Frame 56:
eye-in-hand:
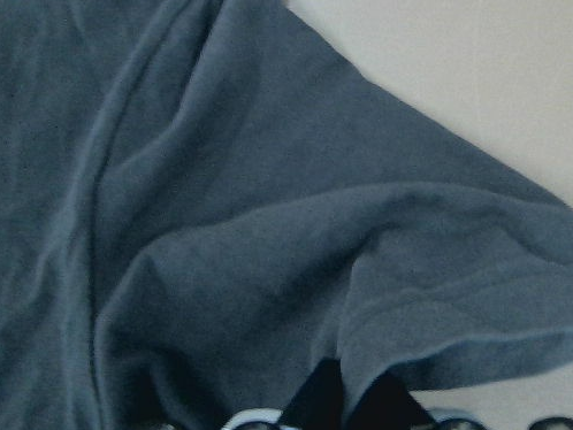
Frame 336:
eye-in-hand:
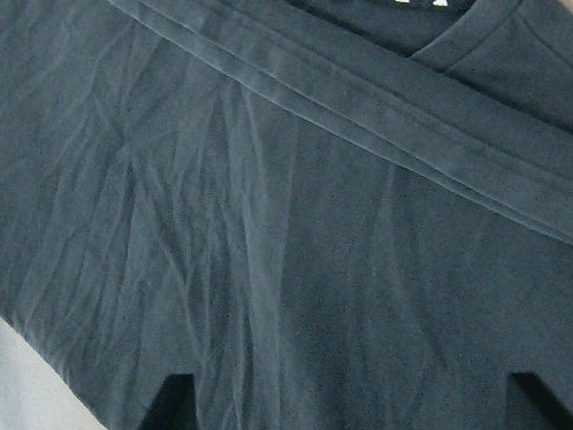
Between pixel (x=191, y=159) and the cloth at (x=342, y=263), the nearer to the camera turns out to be the cloth at (x=342, y=263).
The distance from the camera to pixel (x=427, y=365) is 259 mm.
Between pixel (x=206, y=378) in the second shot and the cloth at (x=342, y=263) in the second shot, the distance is 117 mm.
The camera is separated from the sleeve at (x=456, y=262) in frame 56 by 167 mm.
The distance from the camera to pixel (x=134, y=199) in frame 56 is 193 mm.
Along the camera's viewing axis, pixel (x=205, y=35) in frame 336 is 315 mm out.
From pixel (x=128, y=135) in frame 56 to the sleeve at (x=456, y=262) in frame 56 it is 128 mm.
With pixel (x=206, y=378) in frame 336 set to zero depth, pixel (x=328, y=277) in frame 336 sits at -45 mm.
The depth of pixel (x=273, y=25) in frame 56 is 210 mm.
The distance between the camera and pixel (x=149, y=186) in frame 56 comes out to 194 mm.
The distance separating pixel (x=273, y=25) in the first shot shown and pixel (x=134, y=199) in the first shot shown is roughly 88 mm.
